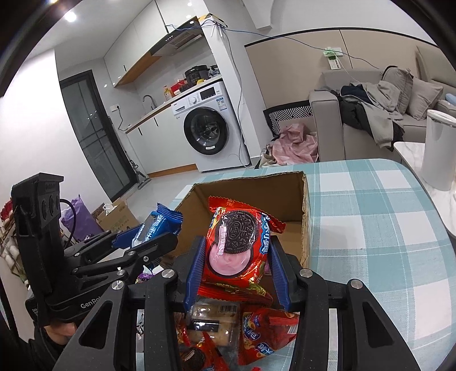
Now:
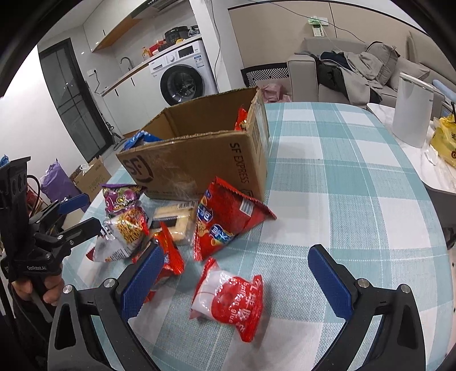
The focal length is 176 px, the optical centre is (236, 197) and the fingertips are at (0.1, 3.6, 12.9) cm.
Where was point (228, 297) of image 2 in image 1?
out of view
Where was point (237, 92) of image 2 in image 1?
[278, 176]
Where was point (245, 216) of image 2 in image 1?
[291, 335]
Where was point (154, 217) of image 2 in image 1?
[194, 317]
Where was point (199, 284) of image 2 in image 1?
out of view
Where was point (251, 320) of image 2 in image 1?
out of view
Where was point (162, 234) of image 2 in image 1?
[205, 344]
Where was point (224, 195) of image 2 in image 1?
[272, 323]
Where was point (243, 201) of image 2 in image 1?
[291, 327]
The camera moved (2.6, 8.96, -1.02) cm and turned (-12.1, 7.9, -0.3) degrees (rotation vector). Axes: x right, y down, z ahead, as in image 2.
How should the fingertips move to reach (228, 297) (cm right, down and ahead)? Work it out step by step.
Same point in image 1: out of view, so can't triangulate
Depth by eye ≈ 12.7 cm
Right of the camera ≈ -0.7 cm
Down from the camera ≈ 8.1 cm
From the fingertips = (right, down, depth) - fingertips = (-0.7, 8.1, 12.7) - (0.1, 3.6, 12.9) = (-0.8, 4.5, -0.2) cm
Would the fingertips close on that exact spot? no
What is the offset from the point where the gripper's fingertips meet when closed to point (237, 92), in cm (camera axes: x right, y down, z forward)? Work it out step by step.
Same point in image 1: (278, 176)
Lens distortion: too large to triangulate
Depth by eye ≈ 24.6 cm
Right of the camera ≈ 0.2 cm
Down from the camera ≈ -17.0 cm
From the fingertips = (right, down, depth) - fingertips = (0.2, -17.0, 24.6) - (0.1, 3.6, 12.9) = (0.1, -20.6, 11.7) cm
Would the fingertips close on that exact spot? no
